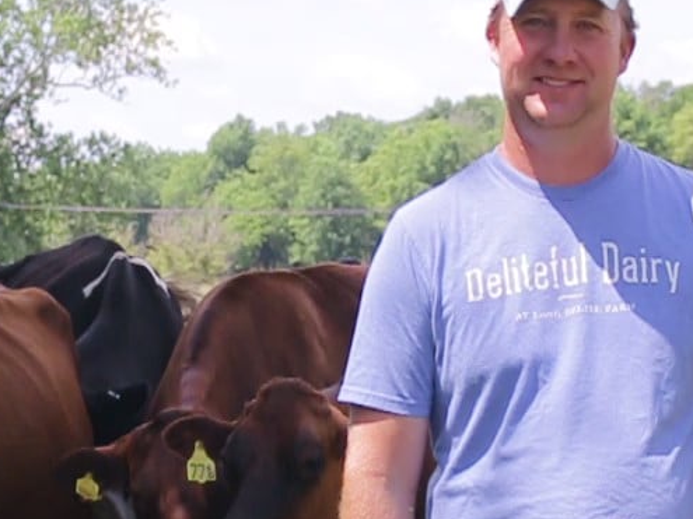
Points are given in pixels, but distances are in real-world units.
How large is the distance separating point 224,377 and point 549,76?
3.99 m

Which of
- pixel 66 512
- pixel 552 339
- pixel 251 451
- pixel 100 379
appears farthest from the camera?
pixel 100 379

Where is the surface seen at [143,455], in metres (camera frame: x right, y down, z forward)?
(-0.73, 0.70, 5.87)

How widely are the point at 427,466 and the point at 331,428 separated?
766mm

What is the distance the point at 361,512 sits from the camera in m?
2.76

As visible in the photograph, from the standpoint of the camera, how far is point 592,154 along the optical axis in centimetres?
278

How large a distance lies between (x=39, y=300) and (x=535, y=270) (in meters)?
5.33

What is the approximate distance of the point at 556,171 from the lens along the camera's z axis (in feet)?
9.14

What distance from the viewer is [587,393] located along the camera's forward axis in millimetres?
2650

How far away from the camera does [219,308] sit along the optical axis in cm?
681

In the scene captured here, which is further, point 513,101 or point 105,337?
point 105,337

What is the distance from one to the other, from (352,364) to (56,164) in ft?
150

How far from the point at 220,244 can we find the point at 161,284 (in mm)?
44635

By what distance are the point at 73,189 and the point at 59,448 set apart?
4066 cm

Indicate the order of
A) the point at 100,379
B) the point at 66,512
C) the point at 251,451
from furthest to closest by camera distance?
the point at 100,379, the point at 66,512, the point at 251,451

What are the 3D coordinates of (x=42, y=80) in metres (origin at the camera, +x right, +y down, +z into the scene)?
(-8.87, -5.21, 48.55)

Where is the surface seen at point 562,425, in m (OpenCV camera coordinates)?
(0.35, 0.27, 2.65)

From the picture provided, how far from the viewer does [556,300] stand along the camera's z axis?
2683mm

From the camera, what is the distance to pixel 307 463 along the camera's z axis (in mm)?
5240

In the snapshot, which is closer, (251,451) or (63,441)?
(251,451)

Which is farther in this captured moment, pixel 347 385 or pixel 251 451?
pixel 251 451

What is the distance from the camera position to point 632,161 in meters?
2.82

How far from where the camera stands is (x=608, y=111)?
276 cm
